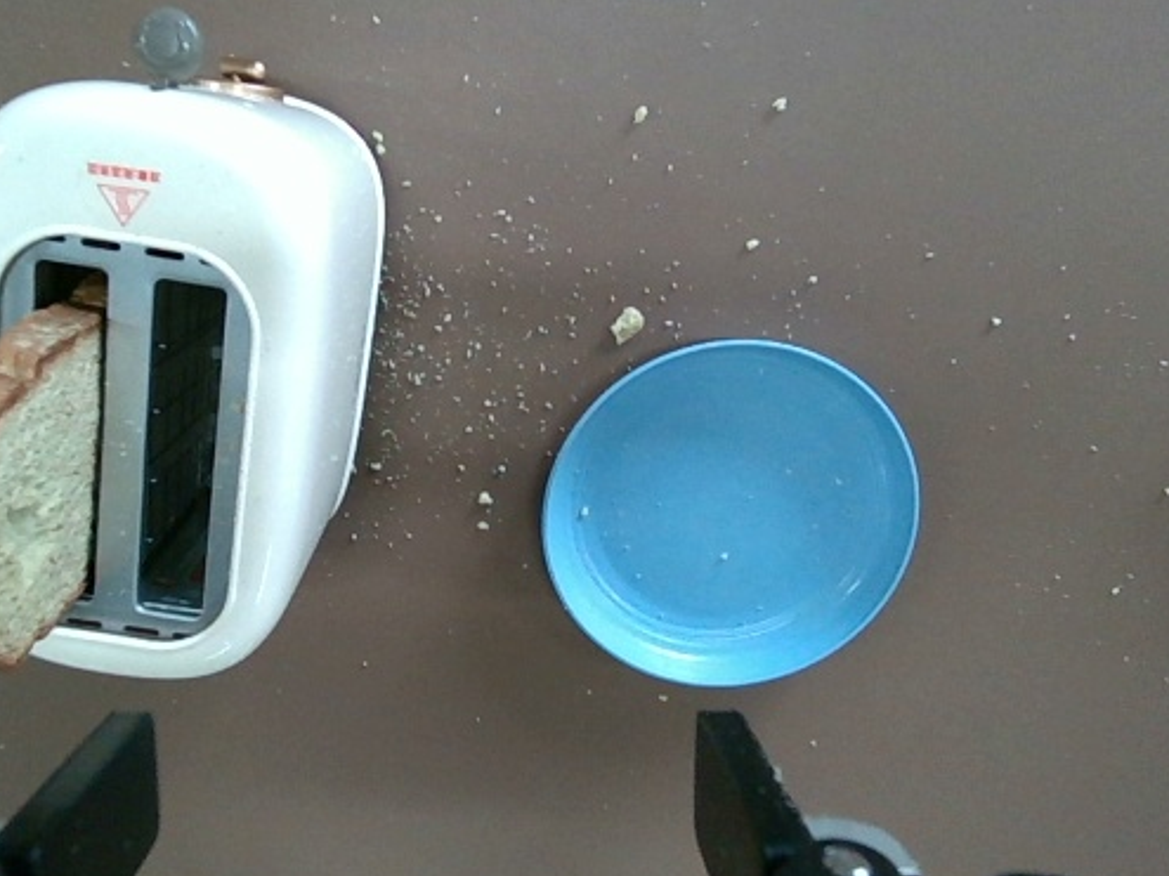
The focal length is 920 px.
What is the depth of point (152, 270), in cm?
30.9
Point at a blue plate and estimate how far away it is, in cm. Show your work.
Position in the image: (733, 499)
Endpoints: (544, 513), (917, 513)
Size in pixels = 917 - 544 = 373 px
Actual size ≈ 19.5 cm
Distance = focal length × actual size / size in pixels = 920 × 19.5 / 373 = 48.1 cm
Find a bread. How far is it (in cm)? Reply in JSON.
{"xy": [3, 506], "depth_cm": 26.9}
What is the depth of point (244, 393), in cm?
31.6
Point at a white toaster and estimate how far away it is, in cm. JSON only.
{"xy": [225, 199], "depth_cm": 29.9}
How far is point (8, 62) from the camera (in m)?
0.439
